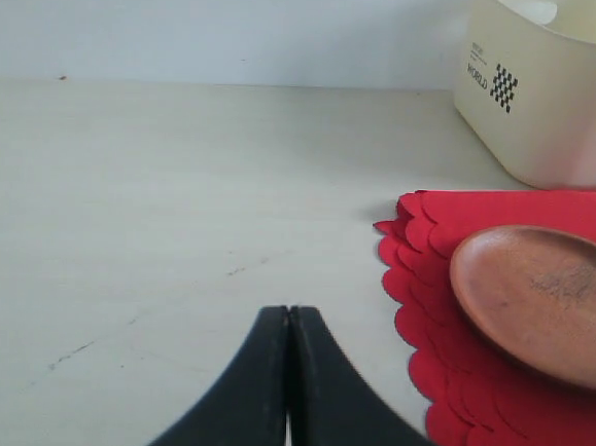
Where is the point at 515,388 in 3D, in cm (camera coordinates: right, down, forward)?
(12.6, 9.6, 30.3)

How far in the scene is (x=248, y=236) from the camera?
0.412 m

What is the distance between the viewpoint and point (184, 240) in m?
0.406

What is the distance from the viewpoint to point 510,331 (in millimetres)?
331

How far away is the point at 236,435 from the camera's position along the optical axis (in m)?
0.068

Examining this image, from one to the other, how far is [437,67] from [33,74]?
53.0 cm

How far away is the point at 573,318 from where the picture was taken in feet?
1.148

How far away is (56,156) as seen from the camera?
0.500 m

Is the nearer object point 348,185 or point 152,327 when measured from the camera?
point 152,327

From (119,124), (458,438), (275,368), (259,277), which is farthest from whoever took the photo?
(119,124)

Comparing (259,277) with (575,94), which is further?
(575,94)

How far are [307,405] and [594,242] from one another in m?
0.395

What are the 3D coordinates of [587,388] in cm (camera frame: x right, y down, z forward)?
(16.1, 9.2, 29.1)

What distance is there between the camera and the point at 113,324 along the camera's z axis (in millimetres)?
335

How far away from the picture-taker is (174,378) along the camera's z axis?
303 millimetres

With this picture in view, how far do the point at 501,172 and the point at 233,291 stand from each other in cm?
30.9

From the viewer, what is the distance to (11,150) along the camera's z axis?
50.5 cm

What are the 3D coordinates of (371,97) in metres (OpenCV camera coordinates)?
(0.095, -0.165, 0.661)

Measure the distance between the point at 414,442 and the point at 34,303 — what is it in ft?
1.122

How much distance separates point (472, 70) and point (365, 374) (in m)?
0.393

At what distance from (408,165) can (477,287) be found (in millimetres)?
189

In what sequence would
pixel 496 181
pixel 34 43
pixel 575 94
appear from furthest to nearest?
pixel 34 43, pixel 496 181, pixel 575 94

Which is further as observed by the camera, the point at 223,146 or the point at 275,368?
the point at 223,146
